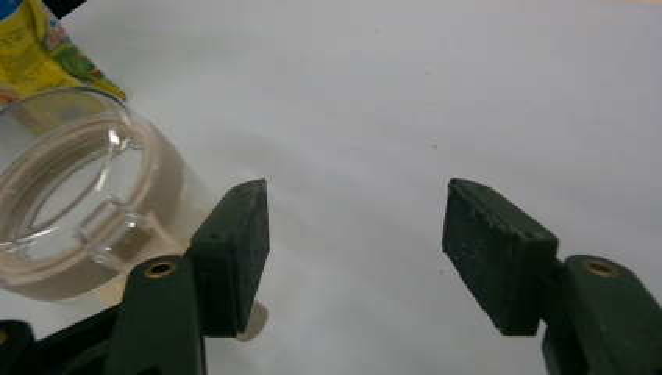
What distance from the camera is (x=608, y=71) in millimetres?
226

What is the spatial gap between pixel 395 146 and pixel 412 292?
9.9 centimetres

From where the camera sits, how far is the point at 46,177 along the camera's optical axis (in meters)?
0.16

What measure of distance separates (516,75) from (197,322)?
263 millimetres

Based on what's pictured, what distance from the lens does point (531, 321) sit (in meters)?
0.07

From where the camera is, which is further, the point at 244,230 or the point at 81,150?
the point at 81,150

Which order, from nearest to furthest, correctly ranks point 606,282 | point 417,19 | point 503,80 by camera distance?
point 606,282, point 503,80, point 417,19

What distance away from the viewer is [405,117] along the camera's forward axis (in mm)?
242

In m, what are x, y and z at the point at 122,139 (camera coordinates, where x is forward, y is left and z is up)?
(0.148, 0.091, 0.021)

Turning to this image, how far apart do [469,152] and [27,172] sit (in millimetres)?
232

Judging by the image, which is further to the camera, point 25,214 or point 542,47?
point 542,47

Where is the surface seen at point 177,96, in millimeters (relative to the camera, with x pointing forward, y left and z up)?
(321, 146, 86)

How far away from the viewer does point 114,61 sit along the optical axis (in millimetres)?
387

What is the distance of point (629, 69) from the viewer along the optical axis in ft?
0.73

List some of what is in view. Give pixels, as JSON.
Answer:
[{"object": "cup", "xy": [71, 203]}]

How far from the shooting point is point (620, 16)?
0.829 ft

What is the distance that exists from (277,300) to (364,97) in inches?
6.40

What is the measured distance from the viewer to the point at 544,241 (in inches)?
2.73
